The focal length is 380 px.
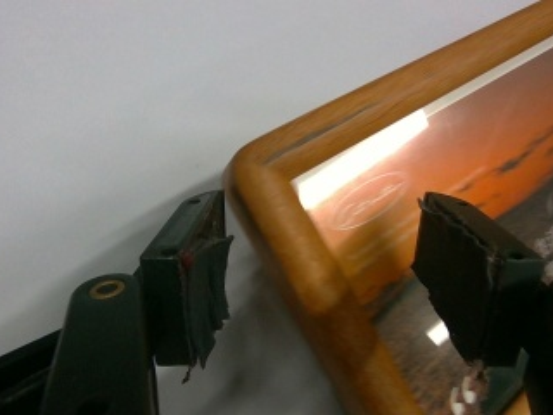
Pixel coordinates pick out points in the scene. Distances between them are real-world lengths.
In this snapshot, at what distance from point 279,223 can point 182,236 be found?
0.038 meters

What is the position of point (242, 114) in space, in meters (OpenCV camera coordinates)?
(-0.015, -0.043, 0.172)

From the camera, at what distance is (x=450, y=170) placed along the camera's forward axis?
11.8cm

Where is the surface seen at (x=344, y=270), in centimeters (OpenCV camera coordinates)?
(2.2, 2.0, 11.8)

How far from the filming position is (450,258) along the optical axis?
0.085 m

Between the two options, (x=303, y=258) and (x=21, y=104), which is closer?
(x=303, y=258)

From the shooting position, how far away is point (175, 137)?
15.8 centimetres

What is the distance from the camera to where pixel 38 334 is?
11.4cm

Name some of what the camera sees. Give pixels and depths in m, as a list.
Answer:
- wooden rail [286, 234]: 0.110 m

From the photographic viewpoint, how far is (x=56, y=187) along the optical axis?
13.7 cm

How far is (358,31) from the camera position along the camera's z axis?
0.223m

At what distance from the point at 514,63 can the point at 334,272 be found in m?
0.114

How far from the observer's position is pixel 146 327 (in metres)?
0.061

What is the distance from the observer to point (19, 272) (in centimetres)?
12.1

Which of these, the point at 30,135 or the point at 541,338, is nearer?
the point at 541,338

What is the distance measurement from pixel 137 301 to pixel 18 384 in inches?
0.93

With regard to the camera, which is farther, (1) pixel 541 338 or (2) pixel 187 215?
(2) pixel 187 215
